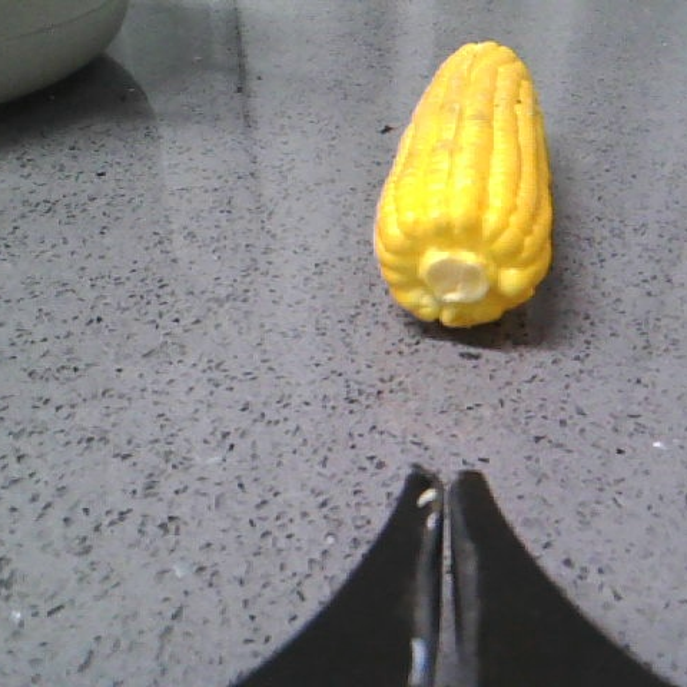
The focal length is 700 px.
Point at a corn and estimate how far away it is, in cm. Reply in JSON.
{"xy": [464, 208], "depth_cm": 18.0}
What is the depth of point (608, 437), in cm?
18.1
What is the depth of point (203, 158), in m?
0.284
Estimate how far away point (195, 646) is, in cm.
13.1
